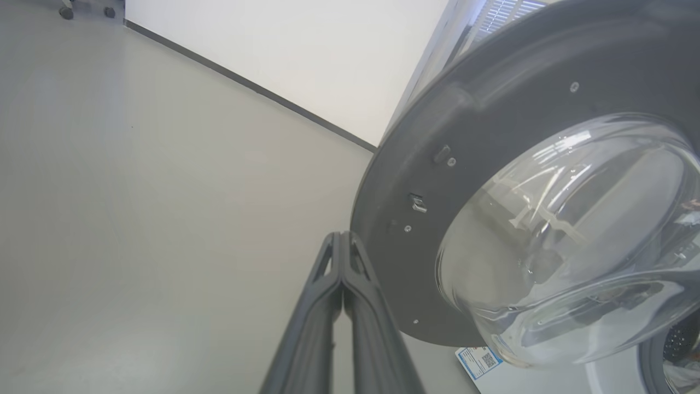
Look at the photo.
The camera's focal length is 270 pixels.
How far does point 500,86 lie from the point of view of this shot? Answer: Somewhere near 7.3 in.
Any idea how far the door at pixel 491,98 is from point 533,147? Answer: They're about 2.3 in apart.
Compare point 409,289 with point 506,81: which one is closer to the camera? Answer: Point 506,81 is closer.
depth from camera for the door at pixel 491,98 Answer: The depth is 7.4 in.
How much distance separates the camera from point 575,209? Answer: 7.8 in from the camera.
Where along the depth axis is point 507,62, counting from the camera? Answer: 7.3 in or so.
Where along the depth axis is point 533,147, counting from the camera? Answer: About 8.3 in.
